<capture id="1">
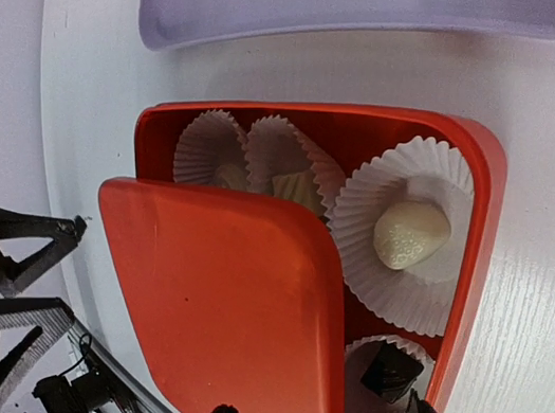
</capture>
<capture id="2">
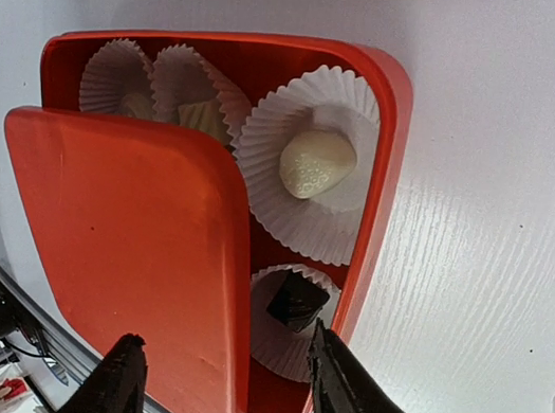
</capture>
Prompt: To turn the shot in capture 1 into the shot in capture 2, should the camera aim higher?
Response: No

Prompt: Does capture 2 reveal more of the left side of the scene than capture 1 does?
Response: No

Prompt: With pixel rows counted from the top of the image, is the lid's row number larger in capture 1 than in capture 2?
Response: Yes

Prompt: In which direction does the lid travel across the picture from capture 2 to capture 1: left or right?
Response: Right

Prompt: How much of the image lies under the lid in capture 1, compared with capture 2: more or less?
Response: Less

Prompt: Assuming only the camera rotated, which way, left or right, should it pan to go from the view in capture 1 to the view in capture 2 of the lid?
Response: Right

